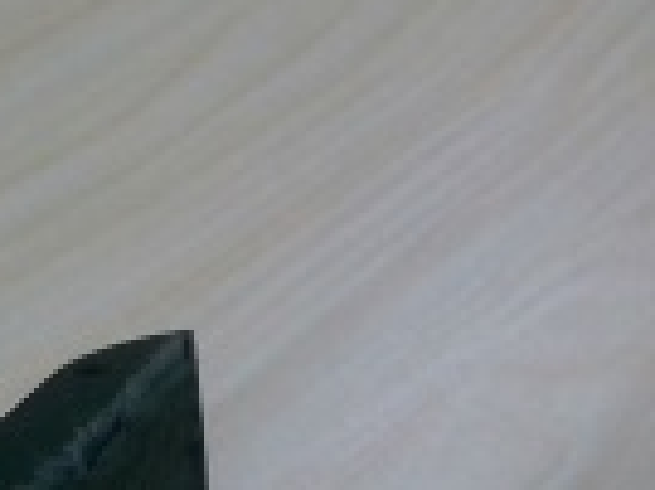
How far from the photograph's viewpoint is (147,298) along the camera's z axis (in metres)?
0.238

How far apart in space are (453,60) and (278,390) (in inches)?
4.23

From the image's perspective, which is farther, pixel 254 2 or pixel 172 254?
pixel 254 2

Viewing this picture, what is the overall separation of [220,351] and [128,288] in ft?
0.087

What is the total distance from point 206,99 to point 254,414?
91 mm

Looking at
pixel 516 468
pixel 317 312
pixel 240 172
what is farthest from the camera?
pixel 240 172

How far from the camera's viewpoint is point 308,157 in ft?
0.860

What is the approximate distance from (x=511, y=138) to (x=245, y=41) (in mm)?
75

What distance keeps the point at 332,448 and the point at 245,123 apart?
0.092m

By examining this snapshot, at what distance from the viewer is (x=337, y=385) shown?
223 mm

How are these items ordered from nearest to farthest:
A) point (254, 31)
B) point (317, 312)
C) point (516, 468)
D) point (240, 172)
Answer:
point (516, 468), point (317, 312), point (240, 172), point (254, 31)

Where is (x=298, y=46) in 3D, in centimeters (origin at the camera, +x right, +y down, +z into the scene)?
(-0.6, -5.2, 28.6)

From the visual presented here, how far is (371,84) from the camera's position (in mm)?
277

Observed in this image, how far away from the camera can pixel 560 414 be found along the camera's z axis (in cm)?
21.6

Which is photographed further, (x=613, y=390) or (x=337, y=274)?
(x=337, y=274)

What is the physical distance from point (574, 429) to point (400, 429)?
0.036 meters

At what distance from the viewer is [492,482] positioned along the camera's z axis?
20.7cm

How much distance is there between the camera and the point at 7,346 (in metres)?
0.232

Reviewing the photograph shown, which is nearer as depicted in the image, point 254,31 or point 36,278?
point 36,278

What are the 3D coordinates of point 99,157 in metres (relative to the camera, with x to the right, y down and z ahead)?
(-0.052, -0.020, 0.264)

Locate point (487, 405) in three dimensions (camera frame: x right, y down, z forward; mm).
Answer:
(34, 34, 218)

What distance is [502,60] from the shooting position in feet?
0.922

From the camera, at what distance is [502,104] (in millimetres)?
271
